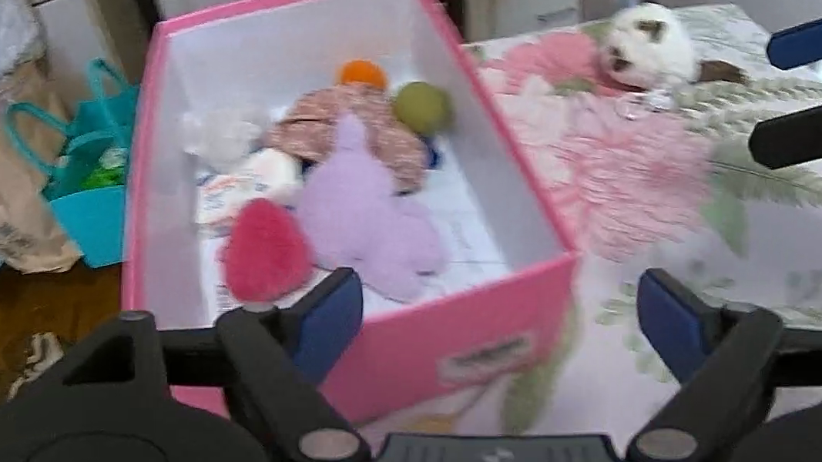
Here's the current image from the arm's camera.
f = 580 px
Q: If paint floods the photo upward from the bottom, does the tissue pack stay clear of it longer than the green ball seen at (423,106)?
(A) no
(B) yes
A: (A) no
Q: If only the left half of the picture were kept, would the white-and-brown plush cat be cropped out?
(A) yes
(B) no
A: (A) yes
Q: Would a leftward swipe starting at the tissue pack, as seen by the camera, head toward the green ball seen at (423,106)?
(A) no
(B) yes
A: (A) no
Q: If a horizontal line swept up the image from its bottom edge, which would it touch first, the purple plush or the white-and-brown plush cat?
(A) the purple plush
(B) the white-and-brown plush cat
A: (A) the purple plush
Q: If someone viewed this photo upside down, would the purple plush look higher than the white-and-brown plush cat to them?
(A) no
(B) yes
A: (B) yes
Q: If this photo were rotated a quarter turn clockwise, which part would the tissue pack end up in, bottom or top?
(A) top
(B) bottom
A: (A) top
